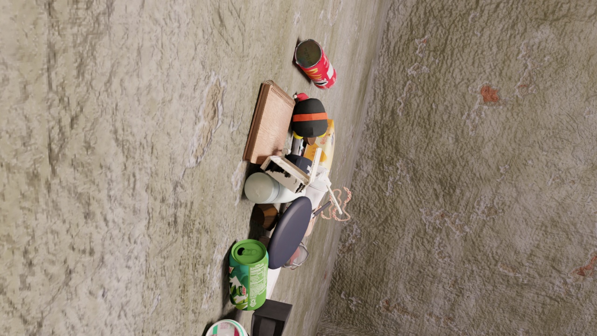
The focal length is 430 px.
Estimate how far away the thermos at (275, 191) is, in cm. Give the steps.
Edge pixels: (250, 174), (303, 196)
Physical size parallel to the image plane ≈ 13.1 cm
Size in the image = √((303 - 250)² + (196 - 174)²) = 57 px
Depth = focal length · physical size / size in the image = 430 · 13.1 / 57 = 98.8 cm
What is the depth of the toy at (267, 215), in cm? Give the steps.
Edge pixels: (253, 206), (278, 220)
Physical size parallel to the image plane ≈ 6.7 cm
Size in the image = √((278 - 253)² + (220 - 206)²) = 29 px
Depth = focal length · physical size / size in the image = 430 · 6.7 / 29 = 99.3 cm
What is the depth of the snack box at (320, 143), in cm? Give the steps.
Edge pixels: (330, 118), (320, 166)
Physical size parallel to the image plane ≈ 15.5 cm
Size in the image = √((330 - 320)² + (166 - 118)²) = 49 px
Depth = focal length · physical size / size in the image = 430 · 15.5 / 49 = 136.0 cm
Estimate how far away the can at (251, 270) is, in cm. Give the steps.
Edge pixels: (248, 239), (248, 310)
Physical size parallel to the image plane ≈ 15.5 cm
Size in the image = 310 - 239 = 71 px
Depth = focal length · physical size / size in the image = 430 · 15.5 / 71 = 93.9 cm
